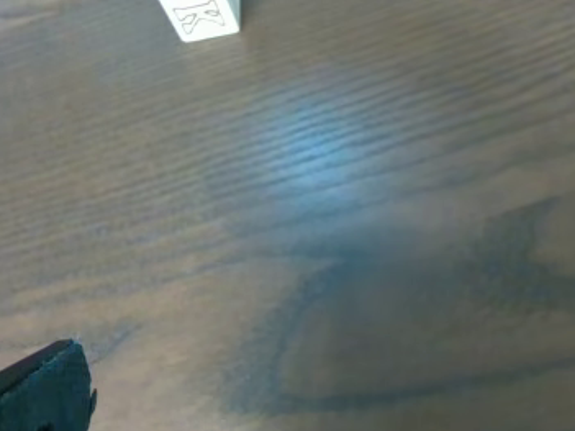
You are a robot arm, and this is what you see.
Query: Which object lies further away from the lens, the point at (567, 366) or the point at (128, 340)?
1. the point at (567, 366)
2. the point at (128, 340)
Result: 2.
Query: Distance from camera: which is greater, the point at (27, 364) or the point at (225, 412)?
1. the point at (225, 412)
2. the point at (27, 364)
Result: 1.
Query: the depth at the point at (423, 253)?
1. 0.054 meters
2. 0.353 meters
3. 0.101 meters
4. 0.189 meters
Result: 4.
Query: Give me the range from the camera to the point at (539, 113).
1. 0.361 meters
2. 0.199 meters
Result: 2.
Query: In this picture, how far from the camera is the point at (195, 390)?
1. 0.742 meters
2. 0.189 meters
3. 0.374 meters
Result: 2.
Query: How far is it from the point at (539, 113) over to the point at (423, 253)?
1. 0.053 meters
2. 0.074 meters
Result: 2.
